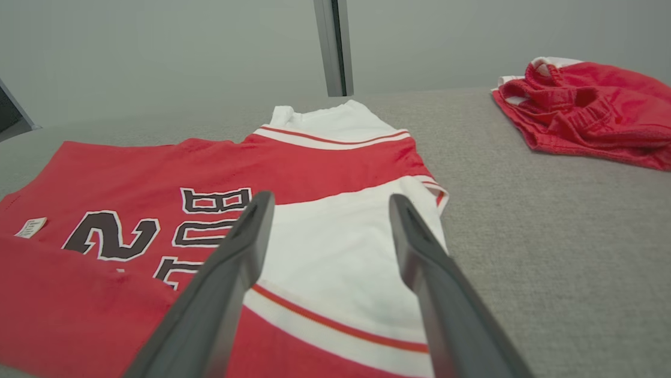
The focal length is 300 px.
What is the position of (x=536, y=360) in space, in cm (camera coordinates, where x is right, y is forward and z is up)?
(9.3, 13.3, -8.0)

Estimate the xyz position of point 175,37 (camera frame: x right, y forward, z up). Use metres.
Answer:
(-0.375, 0.671, 0.356)

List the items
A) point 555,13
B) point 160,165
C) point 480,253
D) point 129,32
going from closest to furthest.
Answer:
point 480,253, point 160,165, point 555,13, point 129,32

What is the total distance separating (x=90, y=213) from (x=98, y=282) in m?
0.089

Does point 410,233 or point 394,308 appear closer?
point 410,233

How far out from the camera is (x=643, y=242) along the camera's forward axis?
0.557 feet

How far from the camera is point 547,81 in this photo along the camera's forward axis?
29.2cm

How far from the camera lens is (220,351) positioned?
63 millimetres

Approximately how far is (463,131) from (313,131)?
0.150 meters

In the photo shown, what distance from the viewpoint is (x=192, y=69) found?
2.345 feet

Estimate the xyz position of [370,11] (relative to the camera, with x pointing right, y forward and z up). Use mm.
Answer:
(72, 590, 364)

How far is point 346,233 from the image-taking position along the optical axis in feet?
0.606

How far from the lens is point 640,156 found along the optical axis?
21.8 centimetres

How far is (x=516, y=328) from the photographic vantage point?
0.144m

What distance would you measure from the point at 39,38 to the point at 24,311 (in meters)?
0.906

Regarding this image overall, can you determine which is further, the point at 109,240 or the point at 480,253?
the point at 109,240

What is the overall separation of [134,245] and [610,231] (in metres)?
0.323

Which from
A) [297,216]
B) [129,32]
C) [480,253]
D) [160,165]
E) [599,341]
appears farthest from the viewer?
[129,32]

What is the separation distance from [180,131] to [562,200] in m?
0.407

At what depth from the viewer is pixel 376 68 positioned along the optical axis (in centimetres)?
66.1

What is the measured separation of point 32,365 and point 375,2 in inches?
27.04

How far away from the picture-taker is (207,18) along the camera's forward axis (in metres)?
0.634

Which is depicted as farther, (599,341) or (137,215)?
(137,215)
